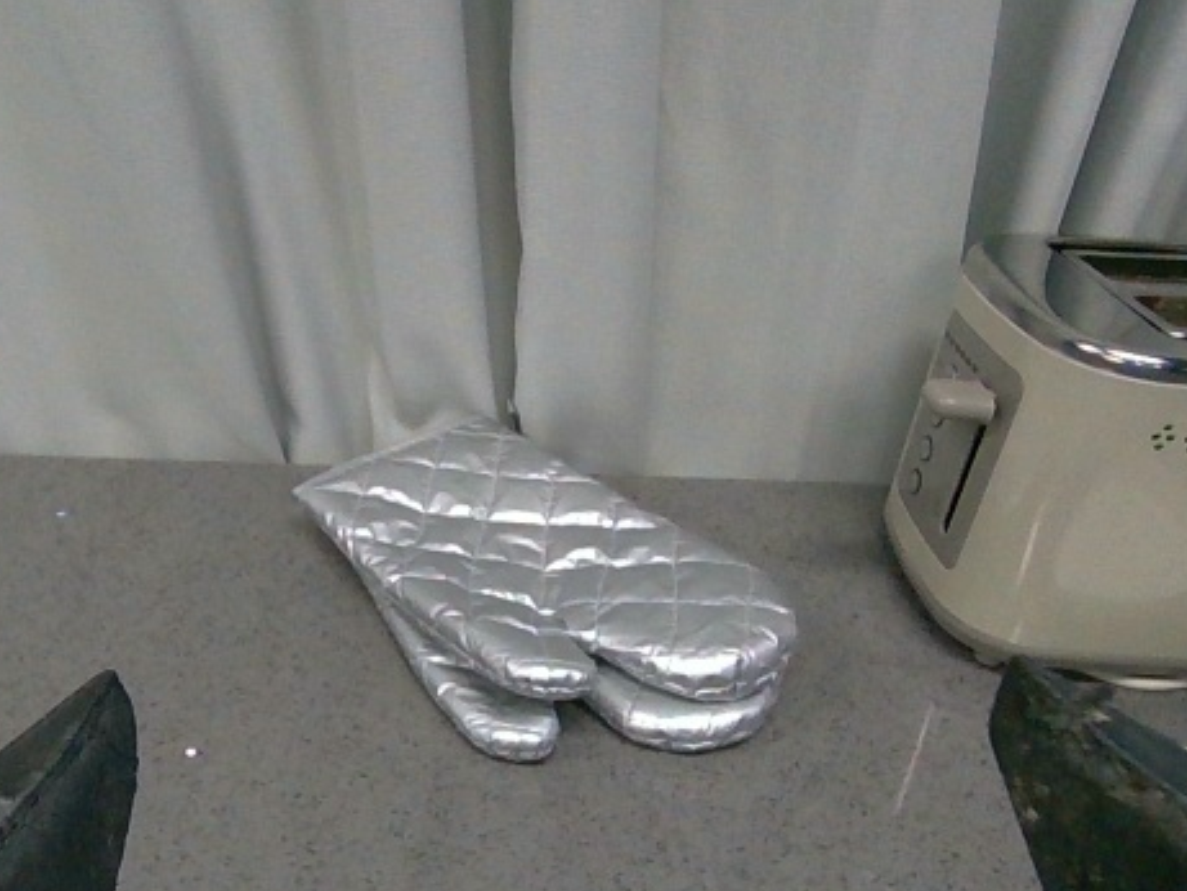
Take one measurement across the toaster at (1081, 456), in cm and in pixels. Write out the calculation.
True span ≈ 22.5 cm
Edge pixels: (1081, 243), (1081, 668)
Span in pixels = 668 − 243 = 425 px
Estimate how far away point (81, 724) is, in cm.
8.7
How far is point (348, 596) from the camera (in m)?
0.58
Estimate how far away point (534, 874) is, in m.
0.42
